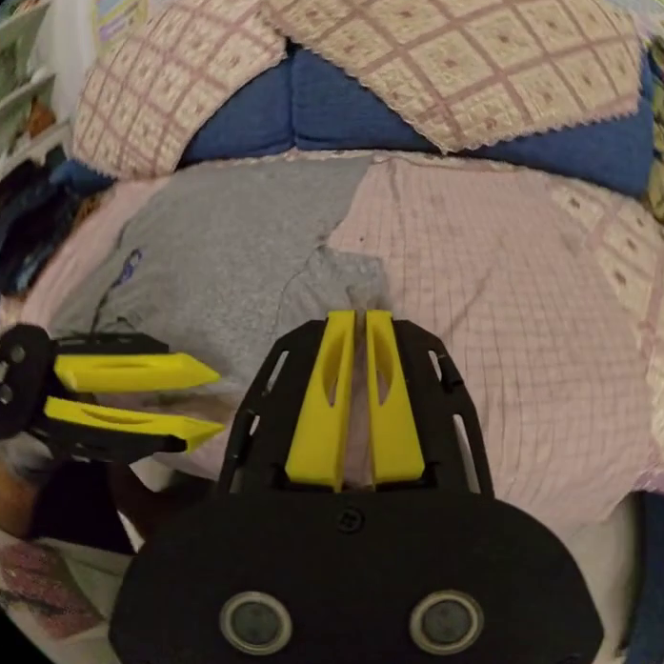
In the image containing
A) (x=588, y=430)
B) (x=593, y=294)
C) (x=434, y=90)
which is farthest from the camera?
(x=434, y=90)

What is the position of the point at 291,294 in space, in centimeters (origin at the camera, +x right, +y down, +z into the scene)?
(-5.3, -4.7, 34.0)

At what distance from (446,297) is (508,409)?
0.504 ft

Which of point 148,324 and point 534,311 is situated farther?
point 148,324

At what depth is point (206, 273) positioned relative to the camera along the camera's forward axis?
0.386m

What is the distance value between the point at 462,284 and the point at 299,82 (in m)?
0.698

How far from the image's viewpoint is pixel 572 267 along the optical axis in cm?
30.2

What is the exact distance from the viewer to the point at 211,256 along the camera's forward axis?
16.04 inches

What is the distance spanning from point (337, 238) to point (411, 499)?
15.39 inches

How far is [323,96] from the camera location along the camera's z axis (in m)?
0.515

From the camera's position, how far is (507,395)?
9.21 inches

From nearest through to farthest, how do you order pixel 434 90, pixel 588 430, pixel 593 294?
pixel 588 430, pixel 593 294, pixel 434 90

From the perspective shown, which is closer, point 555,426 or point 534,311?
point 555,426

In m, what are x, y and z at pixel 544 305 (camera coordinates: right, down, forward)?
(0.280, -0.032, 0.279)

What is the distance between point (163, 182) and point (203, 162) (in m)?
0.147

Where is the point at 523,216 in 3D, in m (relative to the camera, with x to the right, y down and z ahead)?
(0.353, -0.214, 0.382)

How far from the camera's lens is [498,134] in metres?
0.439

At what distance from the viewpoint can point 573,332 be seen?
24.9 cm

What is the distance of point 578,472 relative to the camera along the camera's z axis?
0.611 feet

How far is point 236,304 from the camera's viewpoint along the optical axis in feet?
1.125

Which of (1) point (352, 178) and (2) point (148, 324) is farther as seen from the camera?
(1) point (352, 178)

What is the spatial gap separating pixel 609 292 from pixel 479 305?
9.73 inches

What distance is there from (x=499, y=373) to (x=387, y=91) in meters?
0.638
